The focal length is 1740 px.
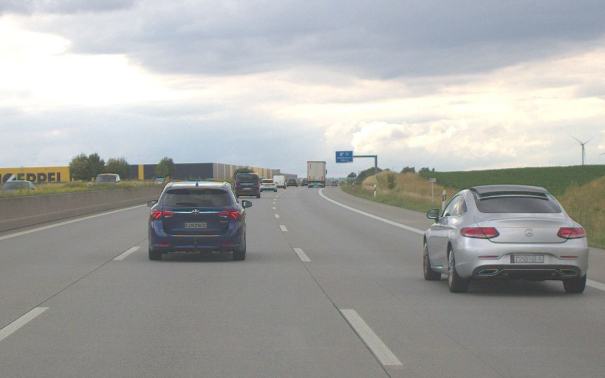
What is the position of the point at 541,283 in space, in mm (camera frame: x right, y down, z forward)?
(2906, 1137, 21330)

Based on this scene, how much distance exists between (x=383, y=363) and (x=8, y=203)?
1345 inches

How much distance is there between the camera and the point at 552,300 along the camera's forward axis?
22.0 meters

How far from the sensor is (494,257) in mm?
21181

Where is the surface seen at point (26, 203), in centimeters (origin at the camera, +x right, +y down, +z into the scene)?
(-809, 42, 5083)

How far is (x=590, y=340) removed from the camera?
55.1ft

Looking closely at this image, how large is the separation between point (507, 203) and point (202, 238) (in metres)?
8.76

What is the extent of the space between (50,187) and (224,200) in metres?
31.9

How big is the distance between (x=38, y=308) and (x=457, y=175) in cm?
5579

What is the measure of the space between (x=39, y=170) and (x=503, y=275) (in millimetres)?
40438

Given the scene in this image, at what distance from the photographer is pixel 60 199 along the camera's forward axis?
59.5m

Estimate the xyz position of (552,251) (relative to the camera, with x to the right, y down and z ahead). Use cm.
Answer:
(299, 75, 2093)

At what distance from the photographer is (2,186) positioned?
160ft

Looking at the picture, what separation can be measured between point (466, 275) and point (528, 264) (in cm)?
285

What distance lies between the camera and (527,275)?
2095 centimetres

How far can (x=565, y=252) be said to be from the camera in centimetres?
2093

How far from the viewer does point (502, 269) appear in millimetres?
21070

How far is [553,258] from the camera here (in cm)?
2090
